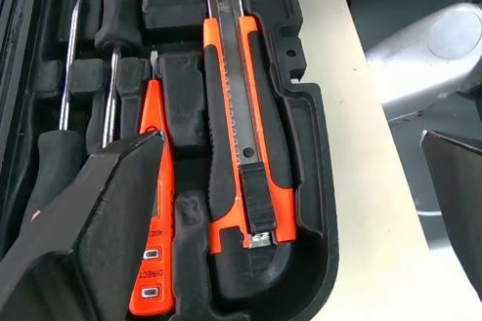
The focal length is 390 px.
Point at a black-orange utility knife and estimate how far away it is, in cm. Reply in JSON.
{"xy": [250, 185], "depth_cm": 16.2}
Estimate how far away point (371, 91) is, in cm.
21.6
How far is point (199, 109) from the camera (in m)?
0.182
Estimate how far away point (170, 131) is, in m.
0.179
